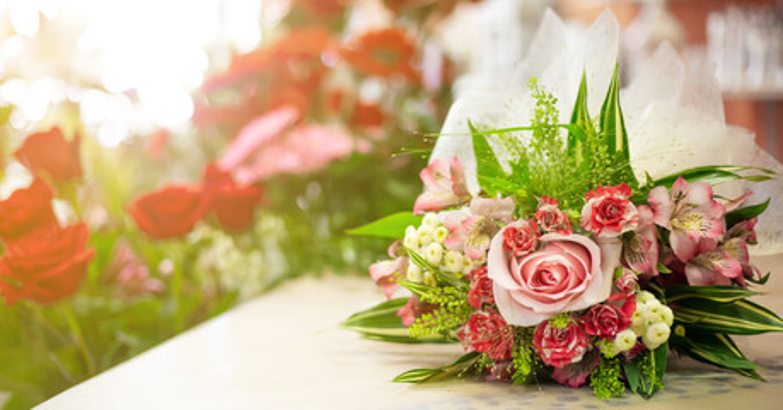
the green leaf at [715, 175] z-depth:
82.8 cm
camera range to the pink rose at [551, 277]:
78.5 cm
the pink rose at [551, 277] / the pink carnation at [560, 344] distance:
4.4 cm
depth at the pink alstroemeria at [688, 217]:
79.7 cm
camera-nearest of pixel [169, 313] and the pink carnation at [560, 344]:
the pink carnation at [560, 344]
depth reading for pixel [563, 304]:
77.8 cm
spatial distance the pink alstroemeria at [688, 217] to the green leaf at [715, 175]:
4.9 cm
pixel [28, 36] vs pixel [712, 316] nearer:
pixel [712, 316]
